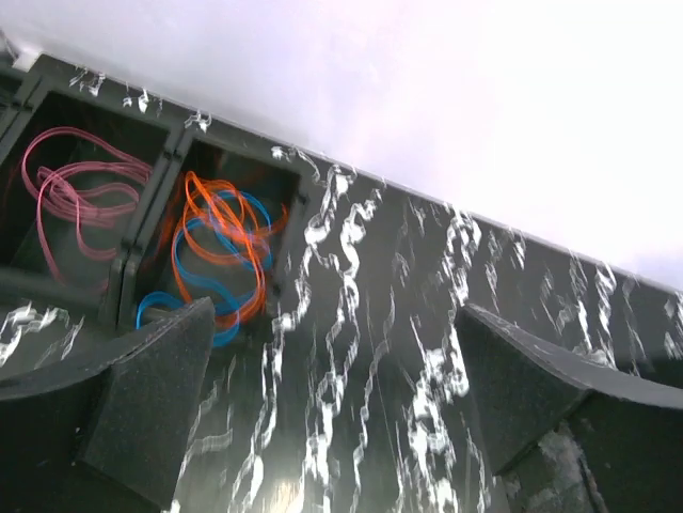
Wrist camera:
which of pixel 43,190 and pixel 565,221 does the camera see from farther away pixel 565,221
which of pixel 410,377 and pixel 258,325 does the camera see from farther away pixel 410,377
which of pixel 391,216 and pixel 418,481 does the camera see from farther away pixel 391,216
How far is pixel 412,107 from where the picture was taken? around 385 millimeters
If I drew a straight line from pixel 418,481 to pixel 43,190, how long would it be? around 435 millimeters
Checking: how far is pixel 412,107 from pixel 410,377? around 268 millimeters
